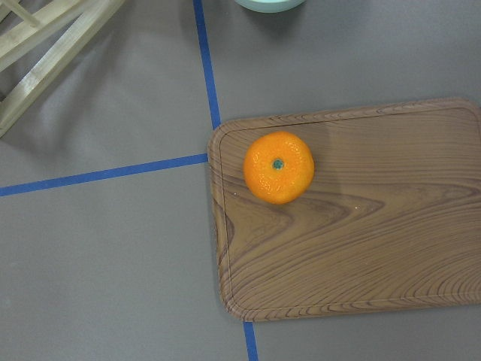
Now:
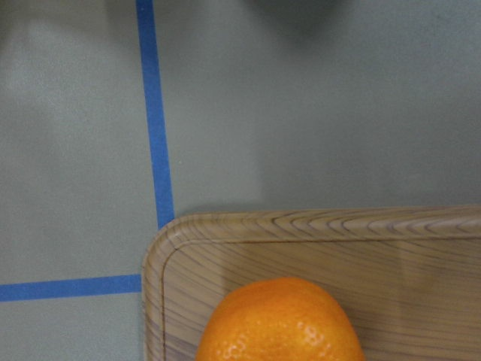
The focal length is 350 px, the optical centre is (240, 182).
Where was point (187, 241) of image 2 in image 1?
[231, 130]
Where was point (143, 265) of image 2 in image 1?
[208, 144]
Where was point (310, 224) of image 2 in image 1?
[287, 118]
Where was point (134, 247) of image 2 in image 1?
[202, 138]
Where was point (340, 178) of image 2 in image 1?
[299, 98]
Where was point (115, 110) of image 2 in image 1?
[188, 73]
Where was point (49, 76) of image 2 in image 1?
[151, 57]
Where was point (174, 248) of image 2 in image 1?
[224, 133]
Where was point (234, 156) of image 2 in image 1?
[249, 91]
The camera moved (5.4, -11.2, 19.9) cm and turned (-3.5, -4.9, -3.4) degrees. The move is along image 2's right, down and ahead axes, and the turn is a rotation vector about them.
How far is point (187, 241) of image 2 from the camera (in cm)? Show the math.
Match in image 1: (231, 130)
Lens distortion: small
Without the rotation = (231, 130) rotated by (3.5, 4.9, 3.4) degrees = (265, 108)
Parallax in y = 108 - 241 = -133 px
Pixels from centre = 108 - 182 = -74 px
Depth = (focal length * move down - pixels from centre * move ahead) / parallax = (350 * (-11.2) - (-74) * 19.9) / (-133) = (-3920 - (-1472.6)) / (-133) = -2447.4 / (-133) = 18.4 cm
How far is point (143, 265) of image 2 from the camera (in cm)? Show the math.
Match in image 1: (208, 144)
Lens distortion: small
Without the rotation = (208, 144) rotated by (3.5, 4.9, 3.4) degrees = (241, 121)
Parallax in y = 121 - 265 = -144 px
Pixels from centre = 121 - 182 = -61 px
Depth = (focal length * move down - pixels from centre * move ahead) / parallax = (350 * (-11.2) - (-61) * 19.9) / (-144) = (-3920 - (-1213.9)) / (-144) = -2706.1 / (-144) = 18.8 cm
